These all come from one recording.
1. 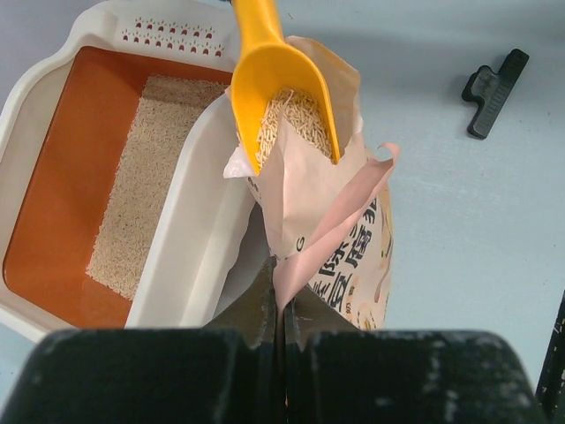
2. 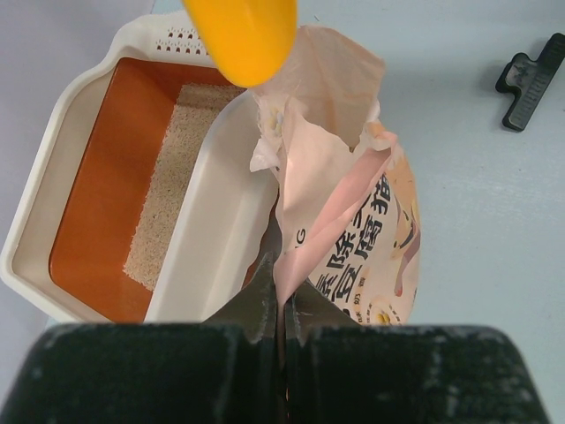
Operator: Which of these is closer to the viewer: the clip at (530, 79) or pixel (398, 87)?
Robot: the clip at (530, 79)
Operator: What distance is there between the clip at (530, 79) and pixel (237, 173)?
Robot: about 30.5 centimeters
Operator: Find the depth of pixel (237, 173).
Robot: about 32.6 centimeters
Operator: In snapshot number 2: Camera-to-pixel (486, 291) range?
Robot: about 33.9 centimeters
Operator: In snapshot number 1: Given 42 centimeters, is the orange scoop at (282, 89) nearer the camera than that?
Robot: yes
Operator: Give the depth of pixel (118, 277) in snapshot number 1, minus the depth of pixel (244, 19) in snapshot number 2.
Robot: 30.5 centimeters
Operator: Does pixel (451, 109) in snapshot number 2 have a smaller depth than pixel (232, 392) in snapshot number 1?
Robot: no
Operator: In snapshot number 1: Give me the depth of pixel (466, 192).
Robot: about 37.5 centimeters
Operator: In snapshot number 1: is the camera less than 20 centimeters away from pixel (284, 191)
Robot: yes
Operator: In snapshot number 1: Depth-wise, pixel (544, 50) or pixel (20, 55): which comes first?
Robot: pixel (544, 50)
